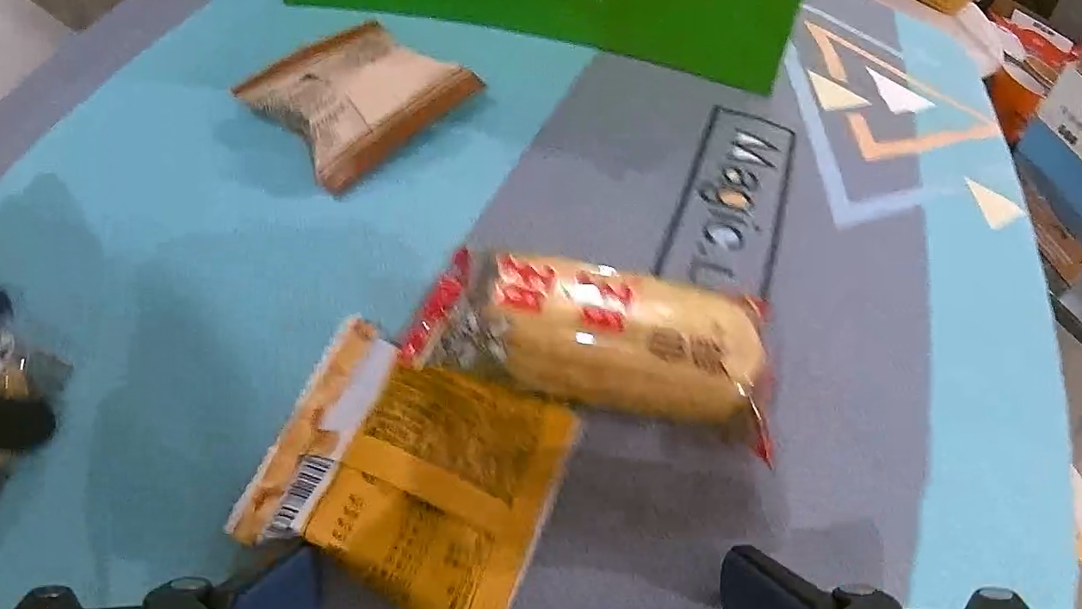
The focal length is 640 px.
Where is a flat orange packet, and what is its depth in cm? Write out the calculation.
Pixel: (420, 476)
Edge pixels: (290, 419), (536, 540)
Size in pixels = √((536 − 290)² + (540 − 419)²) = 274 px
True size ≈ 6.7 cm
Distance = focal length × true size / size in pixels = 640 × 6.7 / 274 = 15.6 cm
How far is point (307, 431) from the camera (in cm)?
15.0
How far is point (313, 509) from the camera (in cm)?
13.9
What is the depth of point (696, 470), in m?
0.165
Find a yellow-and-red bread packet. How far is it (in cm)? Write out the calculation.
Pixel: (625, 338)
Edge pixels: (449, 303), (764, 372)
Size in pixels = √((764 − 449)² + (372 − 303)²) = 322 px
True size ≈ 8.3 cm
Distance = focal length × true size / size in pixels = 640 × 8.3 / 322 = 16.5 cm
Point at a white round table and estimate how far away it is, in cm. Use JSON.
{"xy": [961, 33], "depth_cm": 57.6}
